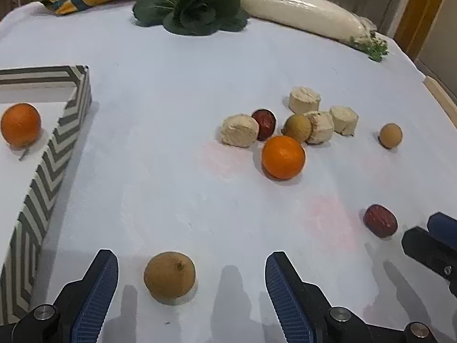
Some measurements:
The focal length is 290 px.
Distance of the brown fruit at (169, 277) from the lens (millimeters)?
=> About 131 millimeters from the camera.
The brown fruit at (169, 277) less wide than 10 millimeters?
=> No.
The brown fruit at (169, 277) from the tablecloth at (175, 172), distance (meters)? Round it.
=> 0.08 meters or so.
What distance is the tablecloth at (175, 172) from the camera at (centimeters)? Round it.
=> It's roughly 20 centimeters from the lens.
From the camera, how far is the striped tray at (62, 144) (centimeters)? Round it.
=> Its depth is about 17 centimeters.
